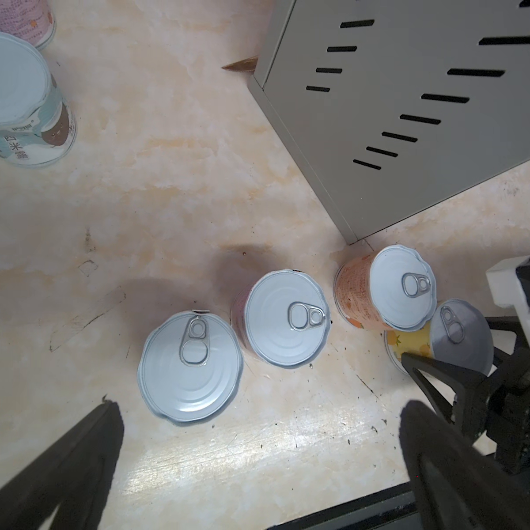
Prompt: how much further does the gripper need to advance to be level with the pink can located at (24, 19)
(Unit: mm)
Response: 265

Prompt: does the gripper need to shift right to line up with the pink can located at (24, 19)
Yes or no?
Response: No.

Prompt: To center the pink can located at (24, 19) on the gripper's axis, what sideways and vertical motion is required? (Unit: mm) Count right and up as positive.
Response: (-205, 143)

